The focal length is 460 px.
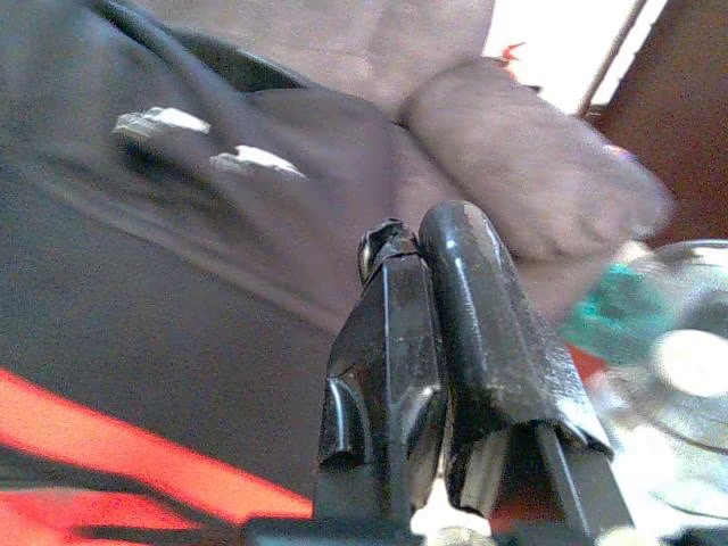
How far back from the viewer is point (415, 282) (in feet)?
0.224

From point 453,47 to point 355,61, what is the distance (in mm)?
227

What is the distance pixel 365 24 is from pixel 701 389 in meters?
0.859

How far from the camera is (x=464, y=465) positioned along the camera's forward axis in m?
0.063

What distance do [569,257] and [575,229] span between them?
5.3cm

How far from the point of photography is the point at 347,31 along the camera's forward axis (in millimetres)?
891

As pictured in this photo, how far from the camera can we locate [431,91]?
3.202ft

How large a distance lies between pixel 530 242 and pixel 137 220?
66.7 centimetres

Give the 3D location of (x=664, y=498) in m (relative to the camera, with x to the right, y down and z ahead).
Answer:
(0.611, 0.472, 0.934)

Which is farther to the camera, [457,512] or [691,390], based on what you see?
[691,390]

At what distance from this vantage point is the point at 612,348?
0.868 m

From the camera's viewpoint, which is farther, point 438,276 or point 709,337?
point 709,337

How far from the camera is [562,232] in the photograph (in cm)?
71.6

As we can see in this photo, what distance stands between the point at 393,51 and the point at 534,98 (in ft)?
0.984

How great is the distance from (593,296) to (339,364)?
3.145ft

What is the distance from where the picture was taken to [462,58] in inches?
39.52

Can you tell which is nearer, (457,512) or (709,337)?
(457,512)

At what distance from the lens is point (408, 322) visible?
0.062 meters

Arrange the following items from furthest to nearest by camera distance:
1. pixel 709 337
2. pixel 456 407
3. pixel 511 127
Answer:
pixel 511 127, pixel 709 337, pixel 456 407

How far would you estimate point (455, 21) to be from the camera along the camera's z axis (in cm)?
96.3

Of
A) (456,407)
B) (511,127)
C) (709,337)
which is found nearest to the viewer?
(456,407)

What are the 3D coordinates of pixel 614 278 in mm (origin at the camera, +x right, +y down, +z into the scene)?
(499, 22, 914)

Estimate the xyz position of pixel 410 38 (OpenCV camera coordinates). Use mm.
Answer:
(93, -468, 939)
